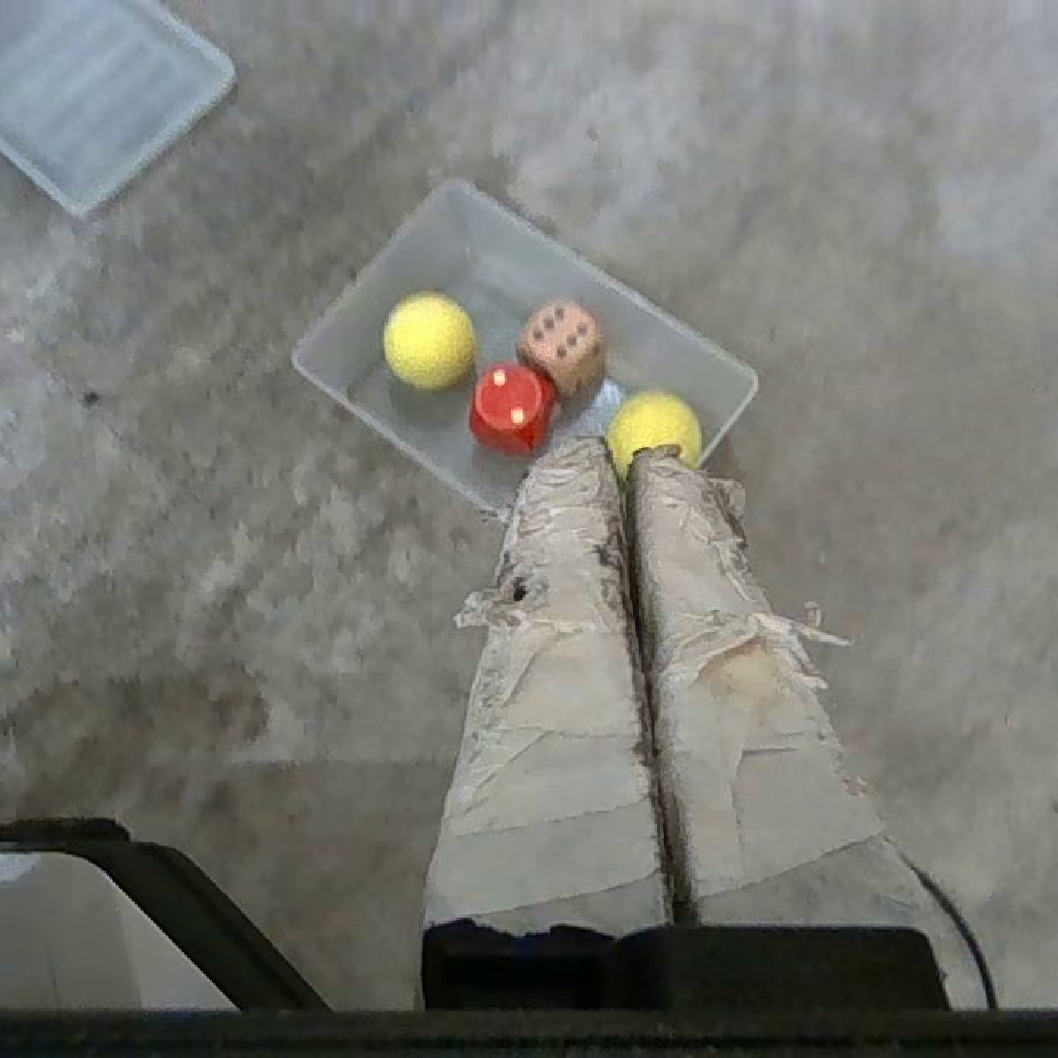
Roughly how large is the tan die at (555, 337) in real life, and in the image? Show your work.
Actual size ≈ 6.4 cm
Edges: (532, 316), (600, 376)
Apparent size = sqrt((600 - 532)^2 + (376 - 316)^2) = 91 px
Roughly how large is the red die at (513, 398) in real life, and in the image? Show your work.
Actual size ≈ 6.0 cm
Edges: (501, 450), (522, 364)
Apparent size = sqrt((522 - 501)^2 + (450 - 364)^2) = 89 px
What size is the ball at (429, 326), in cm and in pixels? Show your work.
Actual size ≈ 6.7 cm
Edges: (429, 293), (429, 388)
Apparent size = 388 - 293 = 95 px
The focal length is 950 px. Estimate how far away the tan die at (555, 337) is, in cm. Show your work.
Distance from the camera = focal length * actual size / apparent size = 950 * 6.4 / 91 = 66.8 cm
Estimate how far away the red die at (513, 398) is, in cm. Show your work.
Distance from the camera = focal length * actual size / apparent size = 950 * 6.0 / 89 = 64.0 cm
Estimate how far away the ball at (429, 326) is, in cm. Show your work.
Distance from the camera = focal length * actual size / apparent size = 950 * 6.7 / 95 = 67.0 cm
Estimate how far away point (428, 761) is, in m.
0.631
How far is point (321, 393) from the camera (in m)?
0.709
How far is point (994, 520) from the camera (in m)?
0.648
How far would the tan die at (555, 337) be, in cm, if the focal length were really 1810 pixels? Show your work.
Distance from the camera = focal length * actual size / apparent size = 1810 * 6.4 / 91 = 127.3 cm
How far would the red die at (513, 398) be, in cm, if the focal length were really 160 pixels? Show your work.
Distance from the camera = focal length * actual size / apparent size = 160 * 6.0 / 89 = 10.8 cm
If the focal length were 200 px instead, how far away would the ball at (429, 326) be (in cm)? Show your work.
Distance from the camera = focal length * actual size / apparent size = 200 * 6.7 / 95 = 14.1 cm
